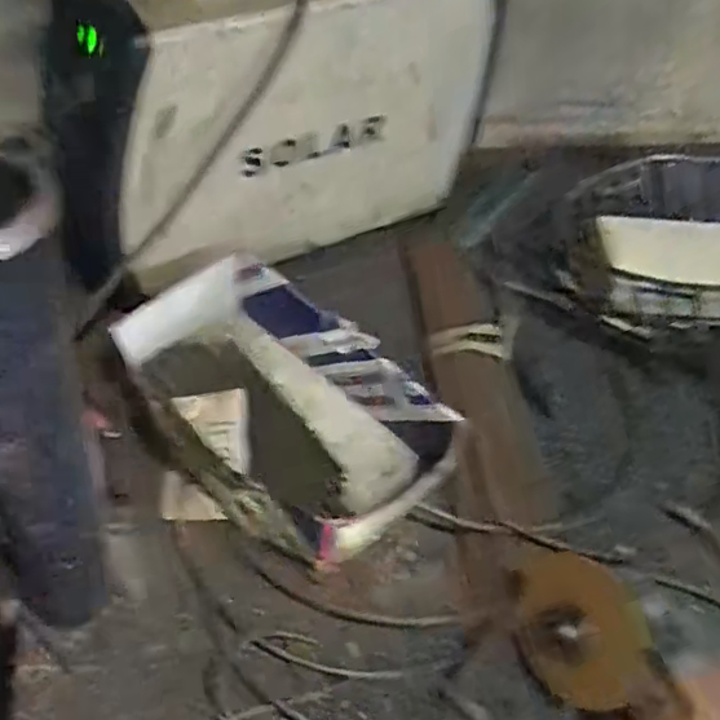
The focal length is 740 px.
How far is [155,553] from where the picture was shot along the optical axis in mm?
465

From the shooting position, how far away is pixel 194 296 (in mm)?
563

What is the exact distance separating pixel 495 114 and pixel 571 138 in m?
0.103

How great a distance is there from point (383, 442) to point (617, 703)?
22.6 cm

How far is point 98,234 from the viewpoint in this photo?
53.1cm

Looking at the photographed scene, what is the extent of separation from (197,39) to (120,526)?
1.022 ft

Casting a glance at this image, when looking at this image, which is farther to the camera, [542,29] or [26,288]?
[542,29]

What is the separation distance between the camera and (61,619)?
0.406 m

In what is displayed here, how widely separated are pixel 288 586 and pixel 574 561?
0.178 metres

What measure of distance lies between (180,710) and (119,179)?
34.7 cm

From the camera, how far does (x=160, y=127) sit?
0.482 m

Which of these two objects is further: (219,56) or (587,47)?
(587,47)

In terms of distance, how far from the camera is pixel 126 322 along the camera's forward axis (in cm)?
51.3

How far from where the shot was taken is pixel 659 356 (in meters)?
0.629

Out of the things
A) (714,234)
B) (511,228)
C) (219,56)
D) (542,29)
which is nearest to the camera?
(219,56)

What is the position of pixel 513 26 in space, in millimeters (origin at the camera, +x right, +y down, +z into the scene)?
(162, -360, 847)

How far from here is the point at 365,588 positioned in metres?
0.480

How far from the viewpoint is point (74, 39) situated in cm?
52.3

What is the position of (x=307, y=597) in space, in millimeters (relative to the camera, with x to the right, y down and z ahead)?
(-35, 153, 462)

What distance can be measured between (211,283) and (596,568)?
13.28 inches

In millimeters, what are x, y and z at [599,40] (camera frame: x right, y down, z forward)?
(260, -352, 873)

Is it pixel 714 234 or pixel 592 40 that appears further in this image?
pixel 592 40

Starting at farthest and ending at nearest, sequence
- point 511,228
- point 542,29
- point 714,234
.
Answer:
point 542,29 → point 511,228 → point 714,234
